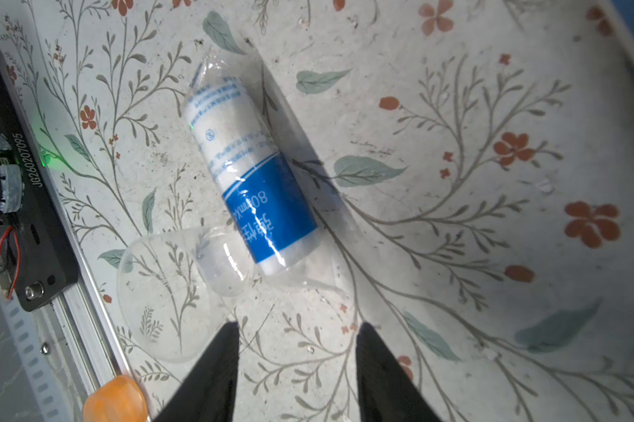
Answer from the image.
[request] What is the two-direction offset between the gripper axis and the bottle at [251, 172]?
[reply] The alignment correction needed for the bottle at [251, 172] in the end effector's frame is 1.8 cm left and 3.9 cm up.
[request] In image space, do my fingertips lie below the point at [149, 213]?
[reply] Yes.
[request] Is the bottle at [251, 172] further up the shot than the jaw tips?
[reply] Yes.
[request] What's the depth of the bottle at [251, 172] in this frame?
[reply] Seen from the camera, the bottle at [251, 172] lies at a depth of 11.5 cm.
